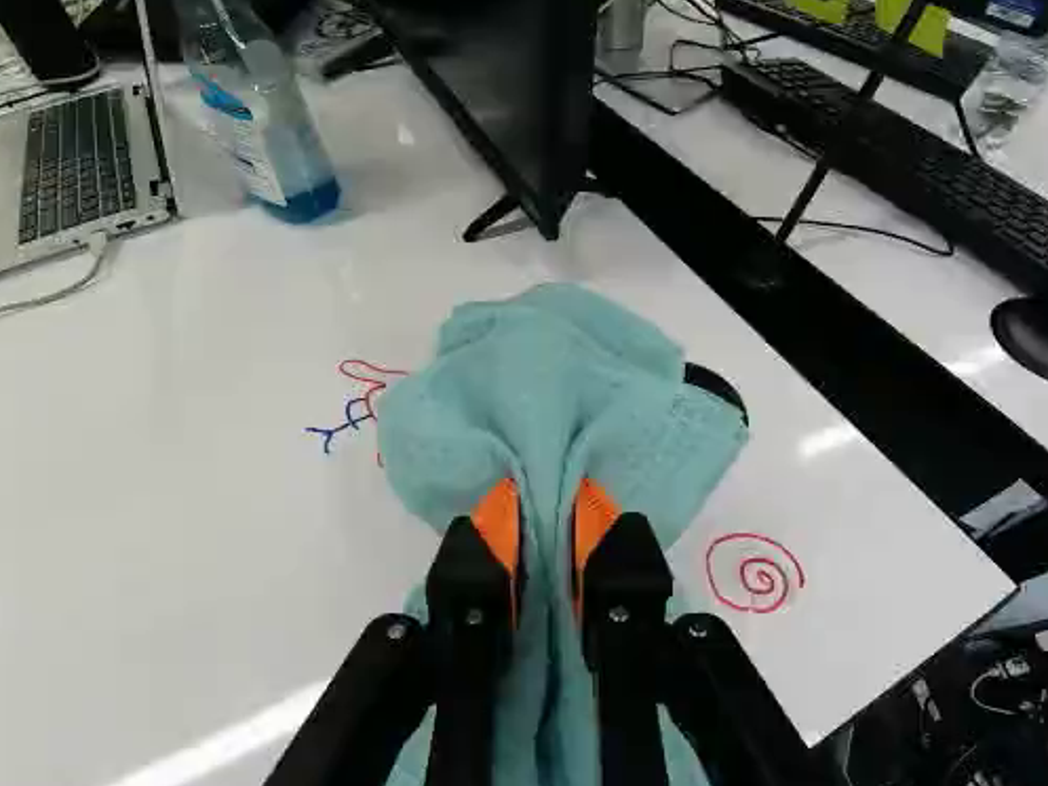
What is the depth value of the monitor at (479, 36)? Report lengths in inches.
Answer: 14.1 inches, roughly.
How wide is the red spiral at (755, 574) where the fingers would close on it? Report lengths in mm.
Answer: My estimate is 56 millimetres.
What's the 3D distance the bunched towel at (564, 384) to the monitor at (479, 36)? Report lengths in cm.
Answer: I'd say 31.1 centimetres.
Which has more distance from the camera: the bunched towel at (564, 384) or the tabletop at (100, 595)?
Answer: The tabletop.
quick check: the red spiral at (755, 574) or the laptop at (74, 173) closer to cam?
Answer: The red spiral is closer to the camera.
